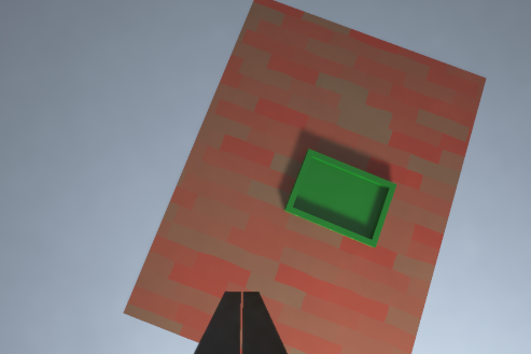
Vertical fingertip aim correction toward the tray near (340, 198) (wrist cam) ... up
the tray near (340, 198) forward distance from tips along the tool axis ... 0.230 m
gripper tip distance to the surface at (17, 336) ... 0.335 m
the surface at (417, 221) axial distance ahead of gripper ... 0.229 m
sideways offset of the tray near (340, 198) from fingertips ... right: 0.112 m
